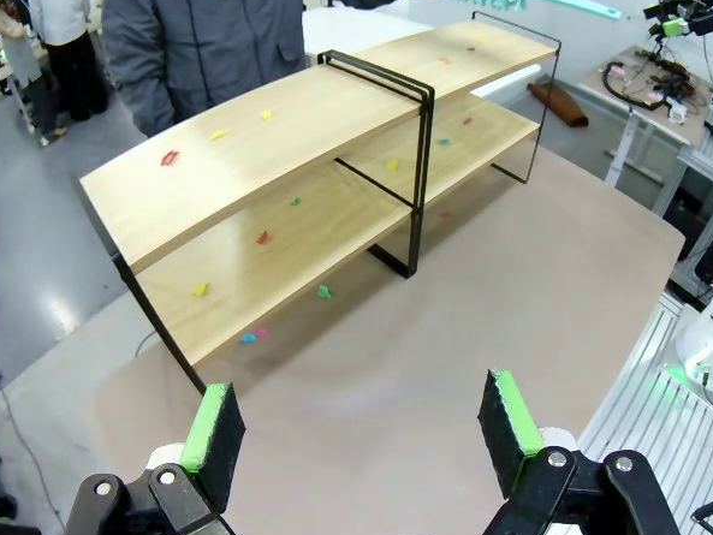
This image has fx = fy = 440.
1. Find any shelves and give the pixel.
(x=299, y=123)
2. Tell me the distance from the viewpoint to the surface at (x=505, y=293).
75.2 cm
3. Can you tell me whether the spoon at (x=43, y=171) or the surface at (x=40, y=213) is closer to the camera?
Spoon not found
